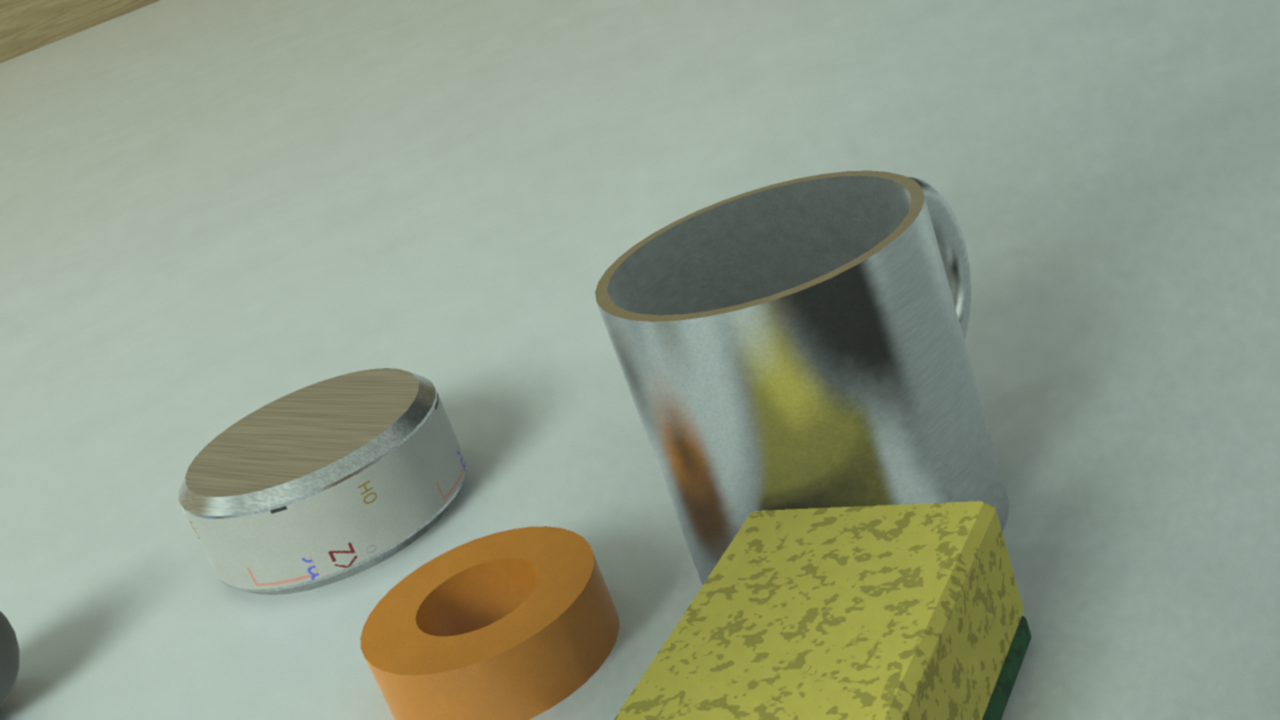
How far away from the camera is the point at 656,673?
0.289 meters

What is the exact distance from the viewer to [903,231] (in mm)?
324

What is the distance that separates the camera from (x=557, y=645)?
35.2 cm

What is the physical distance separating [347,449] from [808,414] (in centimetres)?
17.2

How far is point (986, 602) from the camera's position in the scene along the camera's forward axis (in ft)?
0.970

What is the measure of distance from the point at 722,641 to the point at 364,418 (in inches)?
7.95

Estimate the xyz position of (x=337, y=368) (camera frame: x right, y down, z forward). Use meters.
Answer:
(-0.125, 0.004, 0.629)

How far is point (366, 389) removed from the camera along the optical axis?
19.15 inches

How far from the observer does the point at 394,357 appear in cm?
61.7

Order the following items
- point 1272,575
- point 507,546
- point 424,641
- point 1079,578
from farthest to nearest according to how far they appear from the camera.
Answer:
point 507,546
point 424,641
point 1079,578
point 1272,575

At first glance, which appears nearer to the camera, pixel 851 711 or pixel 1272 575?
pixel 851 711

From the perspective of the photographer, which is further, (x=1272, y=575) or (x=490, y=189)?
(x=490, y=189)

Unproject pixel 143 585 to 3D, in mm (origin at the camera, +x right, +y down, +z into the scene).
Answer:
(-161, 73, 495)

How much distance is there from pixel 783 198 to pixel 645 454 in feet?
0.357

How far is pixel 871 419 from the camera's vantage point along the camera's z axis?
12.84 inches

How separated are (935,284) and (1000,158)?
27.4cm

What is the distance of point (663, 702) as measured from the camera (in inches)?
11.02
